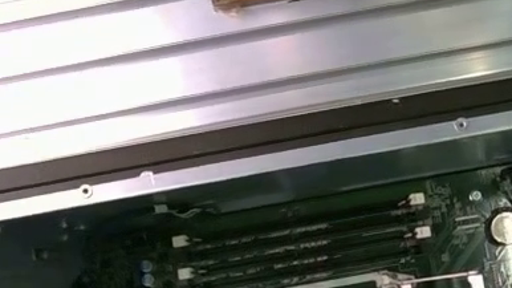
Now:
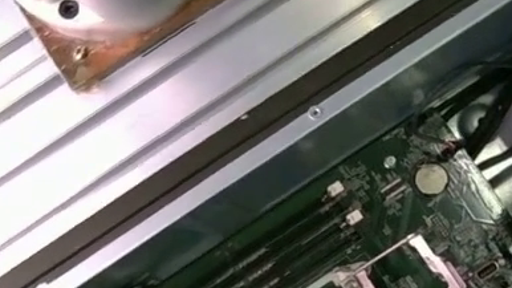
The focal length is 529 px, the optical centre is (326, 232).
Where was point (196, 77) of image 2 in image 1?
[324, 43]
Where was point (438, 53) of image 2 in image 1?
out of view
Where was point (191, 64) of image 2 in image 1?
[326, 28]
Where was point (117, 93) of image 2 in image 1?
[249, 26]
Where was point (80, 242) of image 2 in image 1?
[199, 148]
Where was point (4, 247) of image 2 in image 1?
[90, 120]
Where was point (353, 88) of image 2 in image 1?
[505, 117]
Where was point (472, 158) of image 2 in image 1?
out of view
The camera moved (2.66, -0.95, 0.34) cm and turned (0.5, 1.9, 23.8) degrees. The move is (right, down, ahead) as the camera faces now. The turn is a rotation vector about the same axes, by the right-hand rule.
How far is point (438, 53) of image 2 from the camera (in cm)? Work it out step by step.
Match in image 1: out of view, so can't triangulate
Estimated depth ~ 19.6 cm
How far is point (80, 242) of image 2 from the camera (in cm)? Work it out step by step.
Match in image 1: (199, 148)
Lens distortion: small
With the camera's turn undone = (199, 148) rotated by (-0.5, -1.9, -23.8) degrees = (158, 214)
Disparity in x = 158 - 80 = 78 px
Pixels from centre = 158 - 326 = -168 px
Depth = (focal length * move right - pixels from centre * move ahead) / disparity = (529 * 2.66 - (-168) * 0.34) / 78 = (1407.14 - (-57.12)) / 78 = 1464.26 / 78 = 18.8 cm
